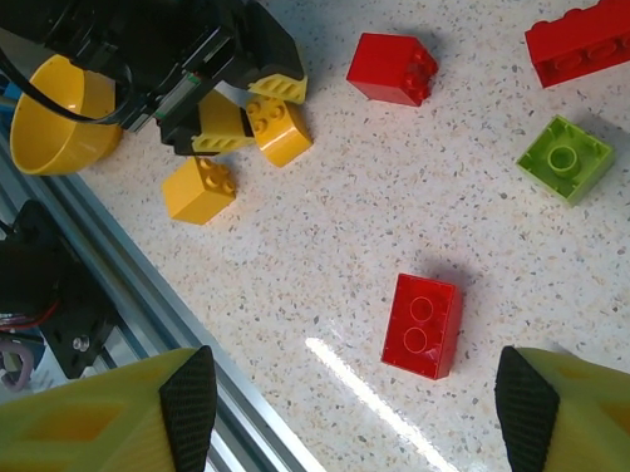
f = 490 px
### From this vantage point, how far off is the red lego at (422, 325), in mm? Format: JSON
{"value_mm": 252}

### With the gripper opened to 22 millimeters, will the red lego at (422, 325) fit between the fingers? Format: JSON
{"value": false}

